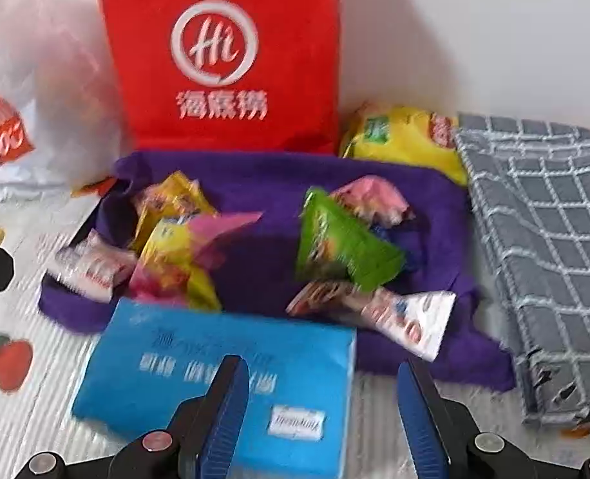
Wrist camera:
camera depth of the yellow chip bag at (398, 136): 40.1 centimeters.
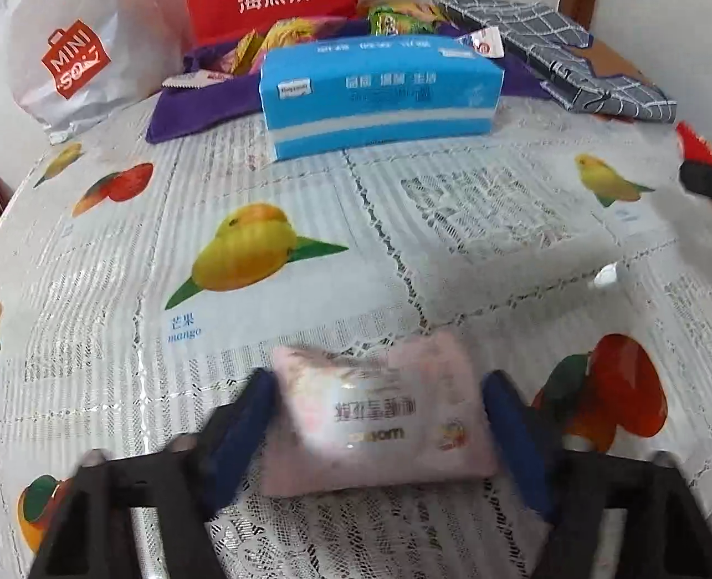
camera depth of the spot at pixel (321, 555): 8.6 centimeters.
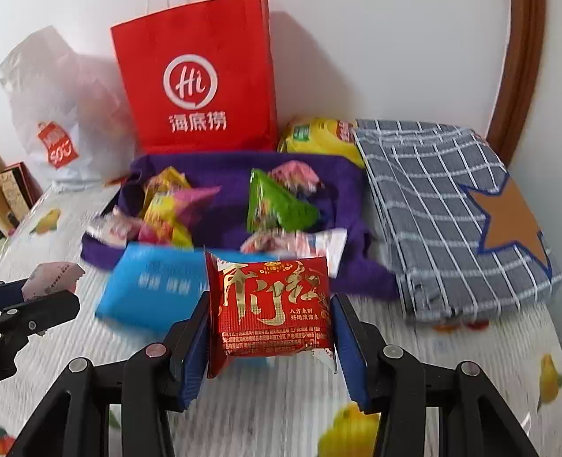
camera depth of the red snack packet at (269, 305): 10.2 centimeters.
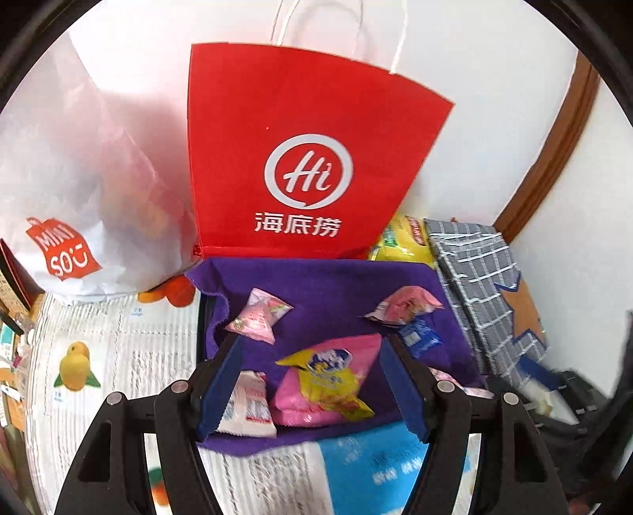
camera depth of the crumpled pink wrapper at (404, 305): 27.7 centimeters.
